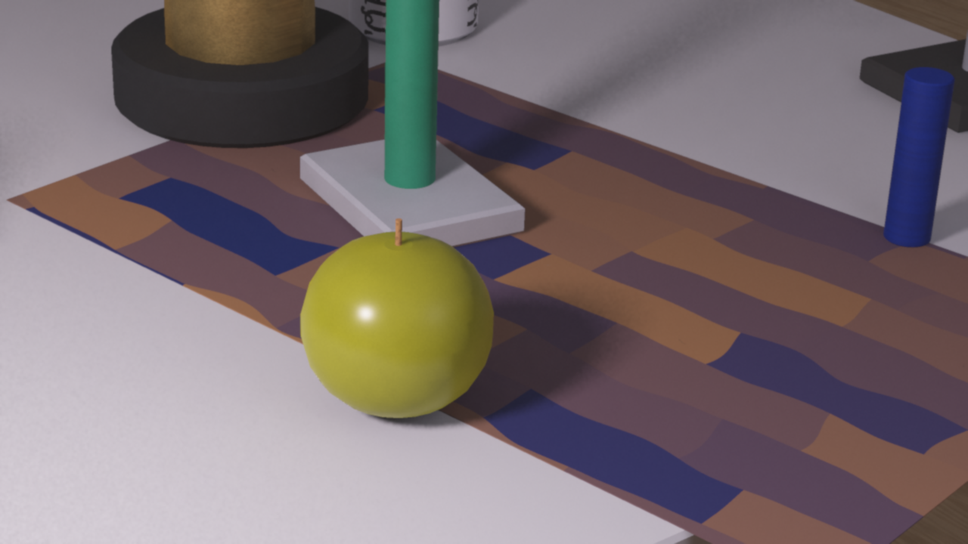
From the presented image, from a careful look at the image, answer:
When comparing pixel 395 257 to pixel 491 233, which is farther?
pixel 491 233

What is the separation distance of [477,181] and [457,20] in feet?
0.721

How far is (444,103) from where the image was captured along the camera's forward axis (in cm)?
104.9

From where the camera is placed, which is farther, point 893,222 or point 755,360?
point 893,222

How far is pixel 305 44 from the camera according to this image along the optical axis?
1.012 m

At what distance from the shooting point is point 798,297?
34.02 inches

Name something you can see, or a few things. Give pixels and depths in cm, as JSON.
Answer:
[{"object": "cylinder", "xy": [918, 156], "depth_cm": 89.1}]

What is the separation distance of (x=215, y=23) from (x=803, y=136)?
0.304 metres

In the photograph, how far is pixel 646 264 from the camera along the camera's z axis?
88.7cm

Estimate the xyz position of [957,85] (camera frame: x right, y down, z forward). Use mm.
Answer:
(250, -99, 1055)

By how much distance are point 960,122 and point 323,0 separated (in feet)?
1.265

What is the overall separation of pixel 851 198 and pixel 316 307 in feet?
1.076

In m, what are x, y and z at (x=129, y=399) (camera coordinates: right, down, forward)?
(-0.137, 0.049, 0.771)

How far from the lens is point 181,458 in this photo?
0.735 meters

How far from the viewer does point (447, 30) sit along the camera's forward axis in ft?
3.670

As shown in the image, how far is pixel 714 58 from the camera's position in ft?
3.682

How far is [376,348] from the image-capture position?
72.5cm

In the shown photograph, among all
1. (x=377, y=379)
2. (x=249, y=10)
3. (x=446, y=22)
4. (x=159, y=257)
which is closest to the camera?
(x=377, y=379)
